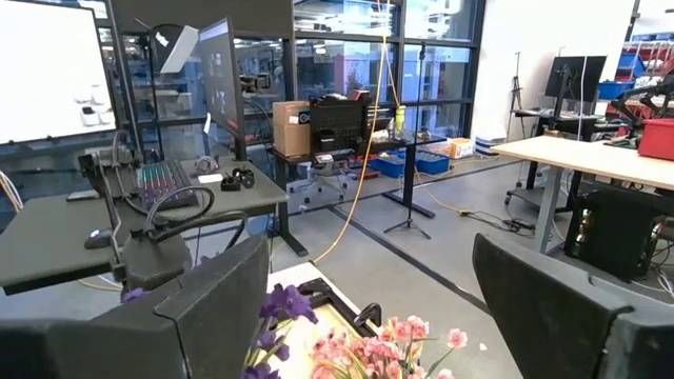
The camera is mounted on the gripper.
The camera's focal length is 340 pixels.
- depth check: pixel (x=481, y=176) vs pixel (x=504, y=223), which is farther
= pixel (x=481, y=176)
- which is deeper pixel (x=374, y=117) or pixel (x=596, y=162)
= pixel (x=374, y=117)
- How far away from the viewer does pixel (x=232, y=125) sit, in metres?
= 1.1
- How far does pixel (x=350, y=234) lie from the point of view of this shot, in metres?
= 3.1
- Tell me the distance between pixel (x=504, y=223) and pixel (x=481, y=176). In metres, please.
= 1.5
